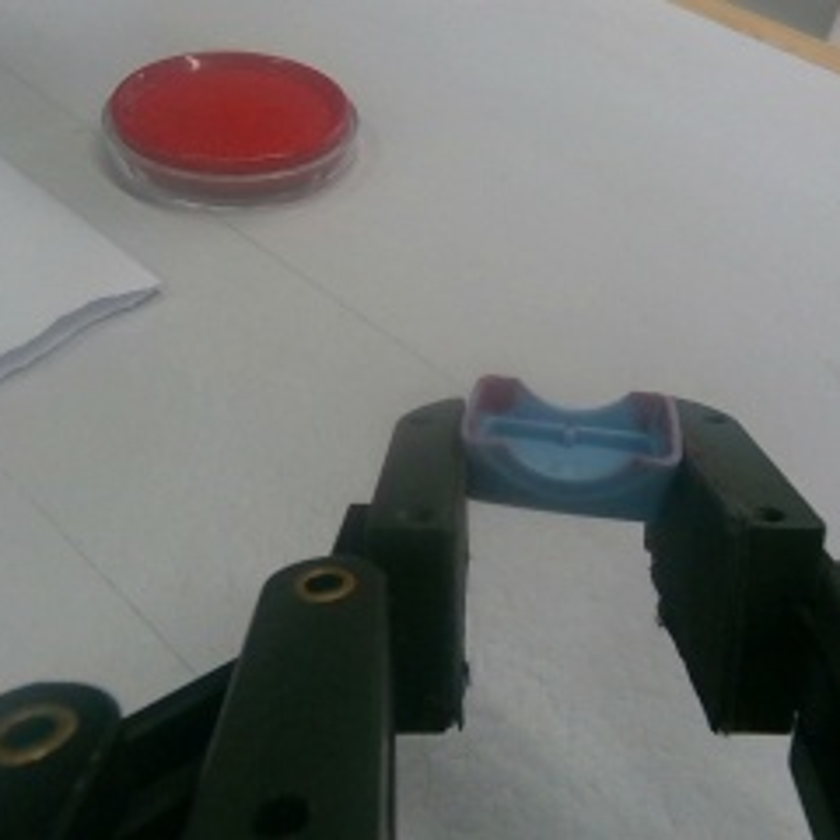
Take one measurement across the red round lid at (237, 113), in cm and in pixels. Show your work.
Actual size ≈ 7.4 cm
Opposite edges: (110, 113), (351, 113)
Apparent size = 351 - 110 = 241 px
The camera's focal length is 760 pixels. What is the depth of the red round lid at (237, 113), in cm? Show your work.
Depth = focal length * actual size / apparent size = 760 * 7.4 / 241 = 23.3 cm
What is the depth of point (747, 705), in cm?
6.9
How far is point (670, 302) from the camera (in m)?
0.233
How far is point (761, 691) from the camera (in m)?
0.069
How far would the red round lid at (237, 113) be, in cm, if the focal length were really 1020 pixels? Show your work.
Depth = focal length * actual size / apparent size = 1020 * 7.4 / 241 = 31.3 cm
